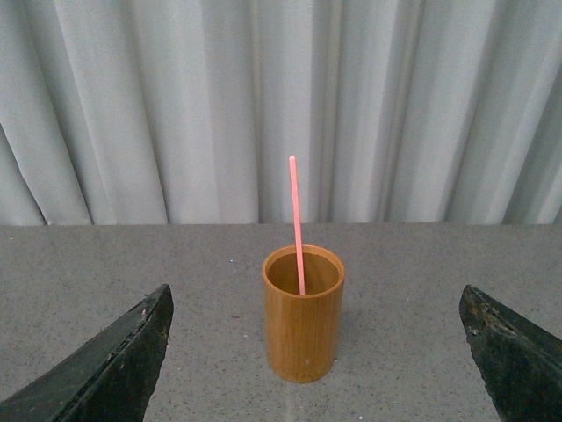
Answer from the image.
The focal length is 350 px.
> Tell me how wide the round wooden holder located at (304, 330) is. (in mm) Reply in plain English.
My estimate is 74 mm.
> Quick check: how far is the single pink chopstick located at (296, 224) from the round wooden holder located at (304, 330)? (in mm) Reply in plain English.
approx 108 mm
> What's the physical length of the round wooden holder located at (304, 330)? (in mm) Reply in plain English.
That's around 150 mm.
